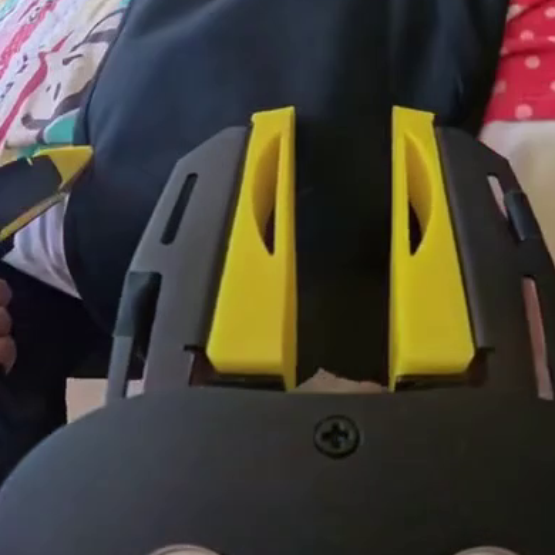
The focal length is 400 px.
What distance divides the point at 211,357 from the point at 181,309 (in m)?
0.011

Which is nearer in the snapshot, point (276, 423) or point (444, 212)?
point (276, 423)

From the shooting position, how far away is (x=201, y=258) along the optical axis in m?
0.082

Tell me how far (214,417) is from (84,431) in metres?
0.020

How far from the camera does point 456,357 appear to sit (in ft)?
0.215

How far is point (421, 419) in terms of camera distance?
0.054m

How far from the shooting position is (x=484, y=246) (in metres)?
0.076

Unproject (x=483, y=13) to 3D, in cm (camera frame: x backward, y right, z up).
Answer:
(-14.9, 10.4, 12.6)

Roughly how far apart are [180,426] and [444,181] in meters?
0.075

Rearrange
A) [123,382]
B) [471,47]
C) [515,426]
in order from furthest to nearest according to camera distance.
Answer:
1. [471,47]
2. [123,382]
3. [515,426]

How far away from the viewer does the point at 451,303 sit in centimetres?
7.1

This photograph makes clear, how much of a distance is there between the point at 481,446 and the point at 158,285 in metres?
0.064

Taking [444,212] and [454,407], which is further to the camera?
[444,212]

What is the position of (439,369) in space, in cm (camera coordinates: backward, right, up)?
(-6.6, 2.7, -1.7)

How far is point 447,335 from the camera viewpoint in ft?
0.223

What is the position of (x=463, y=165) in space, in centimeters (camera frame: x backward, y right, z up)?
(-8.8, 4.6, 2.5)

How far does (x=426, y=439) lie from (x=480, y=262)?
38 millimetres

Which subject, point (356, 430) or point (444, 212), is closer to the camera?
point (356, 430)

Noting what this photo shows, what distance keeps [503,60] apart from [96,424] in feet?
0.658

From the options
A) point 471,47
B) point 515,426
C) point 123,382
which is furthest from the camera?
point 471,47

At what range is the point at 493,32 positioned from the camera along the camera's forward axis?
146 millimetres

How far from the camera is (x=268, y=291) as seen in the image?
7.7 cm

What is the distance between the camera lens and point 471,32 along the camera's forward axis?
0.474 ft
